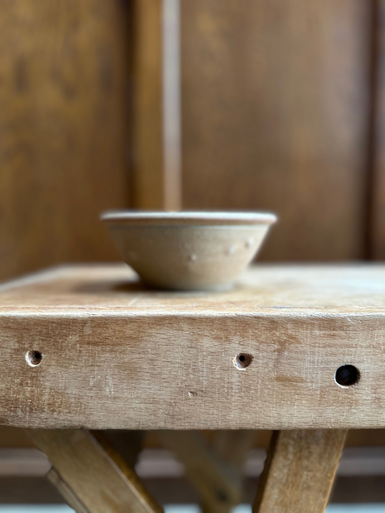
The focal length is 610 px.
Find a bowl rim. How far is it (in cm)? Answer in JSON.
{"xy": [188, 217], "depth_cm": 47.2}
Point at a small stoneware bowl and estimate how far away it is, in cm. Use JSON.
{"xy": [188, 244], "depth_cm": 48.3}
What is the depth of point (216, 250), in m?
0.489
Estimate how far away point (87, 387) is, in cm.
40.3
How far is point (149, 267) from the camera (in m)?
0.502
